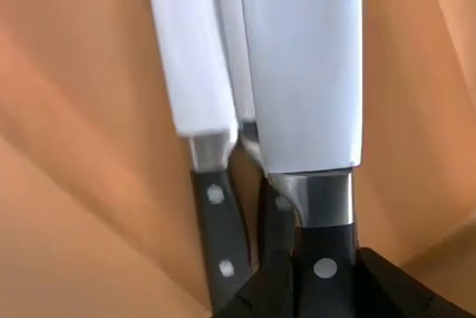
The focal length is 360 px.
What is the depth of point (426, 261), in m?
0.201
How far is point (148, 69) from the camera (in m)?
0.132
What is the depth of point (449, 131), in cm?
17.2
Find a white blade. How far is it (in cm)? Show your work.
Position in the image: (200, 37)
Edges: (164, 69), (225, 58)
Apparent span = sqrt((225 - 164)^2 + (69 - 58)^2) = 62 px
True span: about 2.1 cm
Depth = focal length * true span / apparent span = 360 * 2.1 / 62 = 12.2 cm
